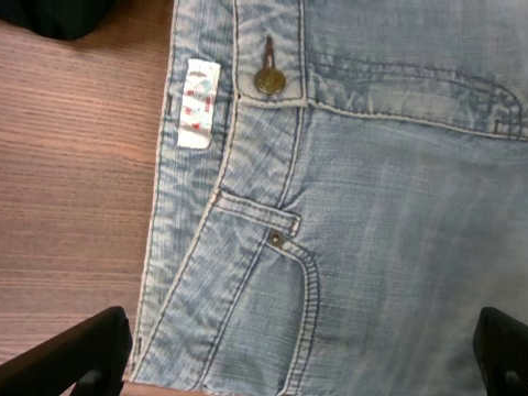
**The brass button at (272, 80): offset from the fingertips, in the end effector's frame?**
1.9 centimetres to the left, then 4.2 centimetres up, then 15.0 centimetres forward

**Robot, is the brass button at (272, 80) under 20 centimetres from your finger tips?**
yep

